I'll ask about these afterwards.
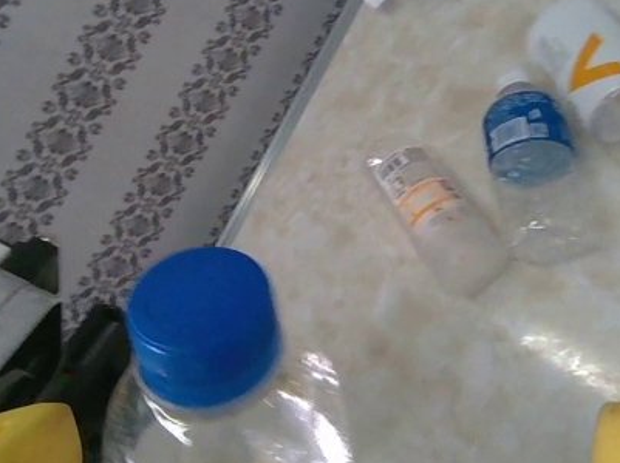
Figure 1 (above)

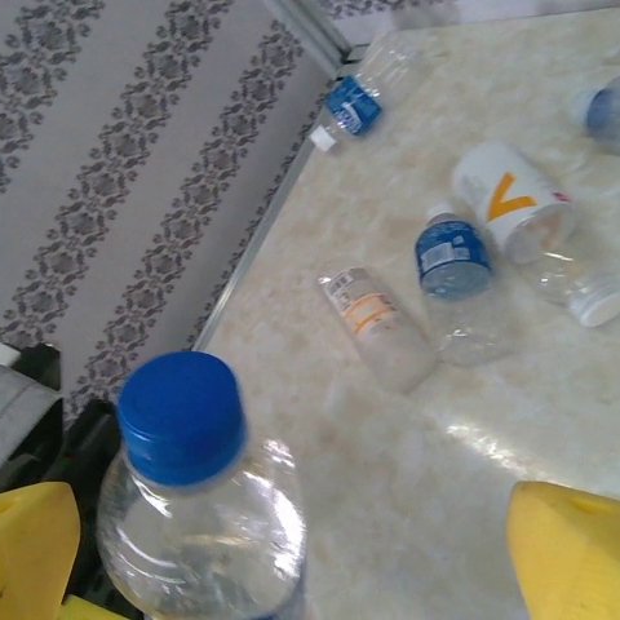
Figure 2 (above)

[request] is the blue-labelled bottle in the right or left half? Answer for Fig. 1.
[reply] Right
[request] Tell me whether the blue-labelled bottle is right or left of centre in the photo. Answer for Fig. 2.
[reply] Right
